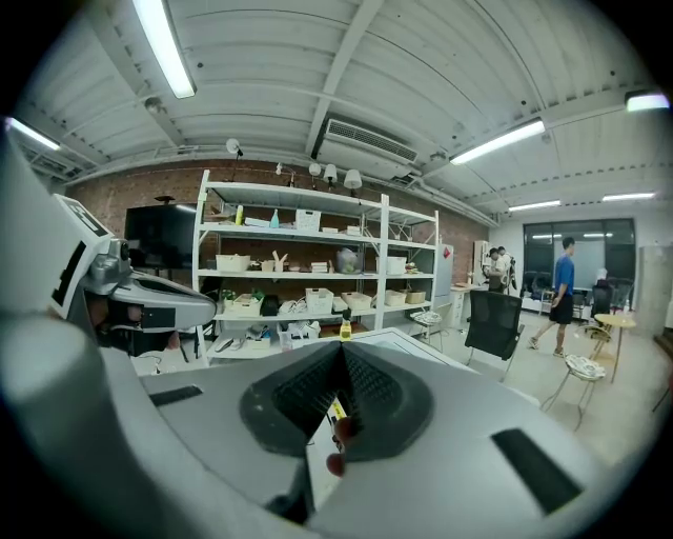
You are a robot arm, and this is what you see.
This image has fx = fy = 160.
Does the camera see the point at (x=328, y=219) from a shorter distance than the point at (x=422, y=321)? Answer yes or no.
No.
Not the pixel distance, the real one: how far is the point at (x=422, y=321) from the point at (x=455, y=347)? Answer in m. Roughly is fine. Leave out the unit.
0.9
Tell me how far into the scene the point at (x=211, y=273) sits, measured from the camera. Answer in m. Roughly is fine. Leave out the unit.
1.2
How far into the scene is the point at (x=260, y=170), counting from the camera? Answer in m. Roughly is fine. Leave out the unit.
1.9
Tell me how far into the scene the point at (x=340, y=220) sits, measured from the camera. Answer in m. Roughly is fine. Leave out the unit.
2.3
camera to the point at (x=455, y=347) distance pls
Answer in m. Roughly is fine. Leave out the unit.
1.9
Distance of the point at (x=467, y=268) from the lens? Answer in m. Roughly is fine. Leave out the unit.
3.5
